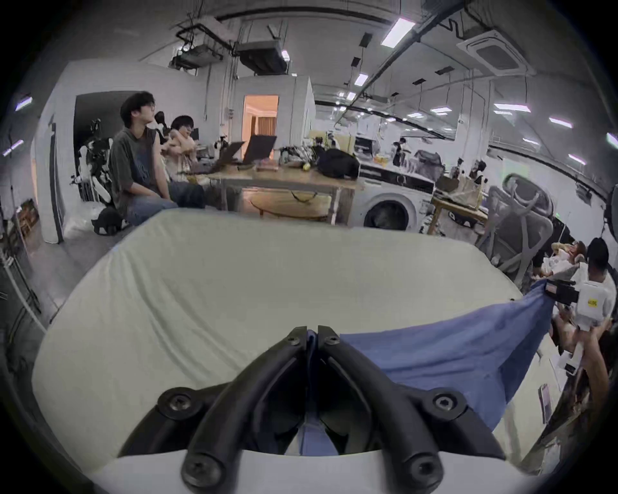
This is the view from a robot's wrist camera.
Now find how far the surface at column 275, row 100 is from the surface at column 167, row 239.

5.97 metres

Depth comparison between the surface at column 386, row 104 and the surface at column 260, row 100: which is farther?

The surface at column 386, row 104

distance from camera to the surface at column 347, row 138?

6.22 metres

